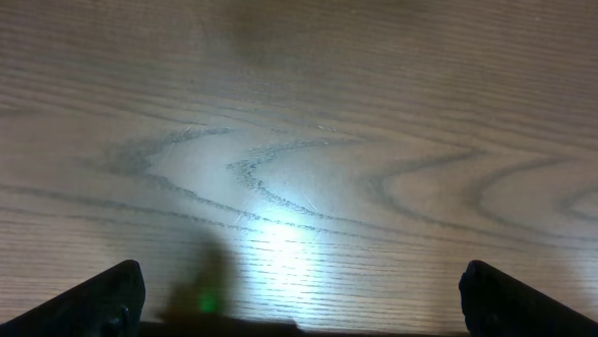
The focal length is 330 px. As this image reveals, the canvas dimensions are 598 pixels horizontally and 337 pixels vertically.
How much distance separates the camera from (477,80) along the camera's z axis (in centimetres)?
27.0

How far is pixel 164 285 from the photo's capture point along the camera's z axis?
0.294 m

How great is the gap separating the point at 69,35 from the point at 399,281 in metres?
0.341

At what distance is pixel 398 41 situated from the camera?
25.4 centimetres

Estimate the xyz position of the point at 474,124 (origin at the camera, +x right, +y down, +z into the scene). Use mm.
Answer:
(150, -37, 280)

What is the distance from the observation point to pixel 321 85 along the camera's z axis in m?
0.258

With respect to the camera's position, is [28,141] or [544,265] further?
[544,265]

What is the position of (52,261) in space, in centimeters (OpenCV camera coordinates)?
(-20.9, 7.8, 27.8)

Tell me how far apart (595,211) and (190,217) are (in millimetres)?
382

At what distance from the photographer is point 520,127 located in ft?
0.936

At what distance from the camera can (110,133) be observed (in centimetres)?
25.2

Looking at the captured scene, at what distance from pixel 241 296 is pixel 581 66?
0.357 metres

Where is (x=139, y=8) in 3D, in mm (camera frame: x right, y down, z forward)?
(-112, -113, 230)

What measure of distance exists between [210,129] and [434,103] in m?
0.184

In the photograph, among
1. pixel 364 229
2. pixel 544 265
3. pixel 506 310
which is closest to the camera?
pixel 506 310

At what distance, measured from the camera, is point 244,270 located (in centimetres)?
29.8

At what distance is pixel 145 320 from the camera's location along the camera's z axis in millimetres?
303

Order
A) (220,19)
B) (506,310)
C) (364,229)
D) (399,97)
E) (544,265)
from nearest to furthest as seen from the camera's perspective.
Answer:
(506,310), (220,19), (399,97), (364,229), (544,265)

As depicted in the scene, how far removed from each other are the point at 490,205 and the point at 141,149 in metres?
0.309

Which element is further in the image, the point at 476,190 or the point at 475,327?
the point at 476,190

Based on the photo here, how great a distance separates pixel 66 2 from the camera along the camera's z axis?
0.224 m

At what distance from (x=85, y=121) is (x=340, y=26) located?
205 millimetres

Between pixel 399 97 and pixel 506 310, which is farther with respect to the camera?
pixel 399 97
